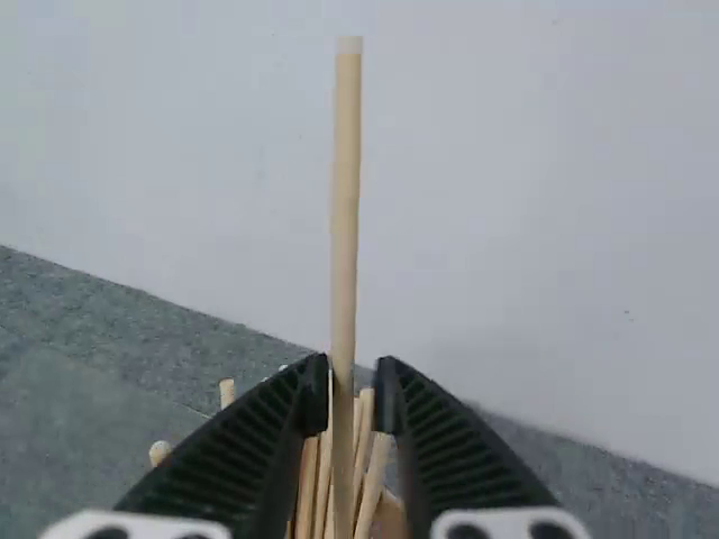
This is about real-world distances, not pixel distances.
From the spot at pixel [440, 318] to the spot at pixel [471, 393] it is 8 cm.
The distance from the camera to the spot at pixel [548, 146] is 31 cm.
The camera's distance to the spot at pixel [91, 39] comes out to 36 cm.
Measured in 3D, the distance from the spot at pixel [548, 146] to the spot at pixel [91, 39] is 32 cm.
The range from the camera to the spot at pixel [511, 85] is 30 cm.
The spot at pixel [471, 393] lies at roughly 44 cm from the camera.
